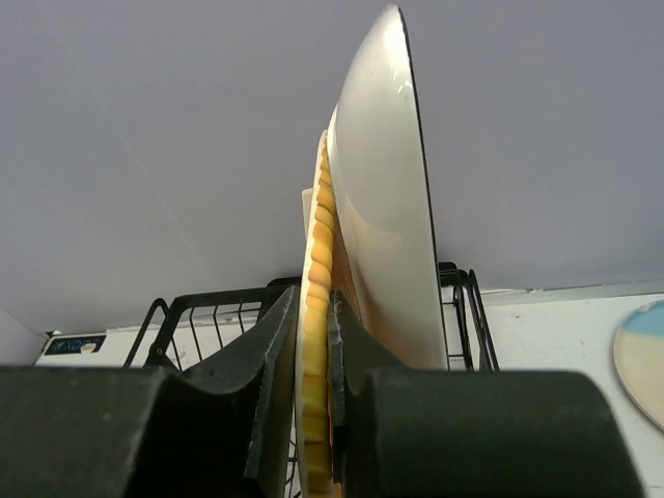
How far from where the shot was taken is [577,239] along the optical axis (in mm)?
537

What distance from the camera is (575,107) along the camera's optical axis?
41.6cm

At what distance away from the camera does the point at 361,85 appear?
0.110 m

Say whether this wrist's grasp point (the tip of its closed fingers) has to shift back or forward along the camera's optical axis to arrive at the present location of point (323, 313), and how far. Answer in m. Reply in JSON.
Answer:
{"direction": "back", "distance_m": 0.026}

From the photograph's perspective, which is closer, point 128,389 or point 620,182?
point 128,389

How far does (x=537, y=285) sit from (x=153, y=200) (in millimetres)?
560

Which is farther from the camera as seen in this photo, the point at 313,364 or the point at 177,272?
the point at 177,272

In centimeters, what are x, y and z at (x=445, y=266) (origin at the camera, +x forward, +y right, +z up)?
(57.7, 16.0, -1.6)

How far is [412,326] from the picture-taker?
131 mm

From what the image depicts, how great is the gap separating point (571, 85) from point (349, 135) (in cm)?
39.2

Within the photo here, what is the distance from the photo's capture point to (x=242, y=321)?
65.5 centimetres

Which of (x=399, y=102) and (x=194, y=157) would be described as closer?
(x=399, y=102)

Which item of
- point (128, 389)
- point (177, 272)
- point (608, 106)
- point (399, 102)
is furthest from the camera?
point (177, 272)

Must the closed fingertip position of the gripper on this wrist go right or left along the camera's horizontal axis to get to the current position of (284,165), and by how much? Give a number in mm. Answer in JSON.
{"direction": "left", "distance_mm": 51}

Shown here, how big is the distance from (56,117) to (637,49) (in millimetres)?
602

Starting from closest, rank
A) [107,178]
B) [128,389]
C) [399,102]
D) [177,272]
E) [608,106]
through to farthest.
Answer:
1. [128,389]
2. [399,102]
3. [608,106]
4. [107,178]
5. [177,272]

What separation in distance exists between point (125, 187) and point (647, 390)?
2.211 feet

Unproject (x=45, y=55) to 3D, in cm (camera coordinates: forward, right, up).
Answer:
(40.7, -29.1, 20.2)

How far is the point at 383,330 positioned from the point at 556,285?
21.93 inches

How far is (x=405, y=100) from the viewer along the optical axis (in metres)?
0.098

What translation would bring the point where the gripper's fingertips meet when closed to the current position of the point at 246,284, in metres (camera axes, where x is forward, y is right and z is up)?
(0.496, -0.130, -0.030)

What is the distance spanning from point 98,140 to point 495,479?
55.0 centimetres

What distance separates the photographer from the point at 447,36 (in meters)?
0.380

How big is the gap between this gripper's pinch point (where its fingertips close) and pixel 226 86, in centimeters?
35.3

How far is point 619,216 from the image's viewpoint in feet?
1.663

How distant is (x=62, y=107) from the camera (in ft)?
1.460

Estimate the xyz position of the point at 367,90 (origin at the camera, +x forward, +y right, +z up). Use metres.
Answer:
(0.107, 0.009, 0.043)
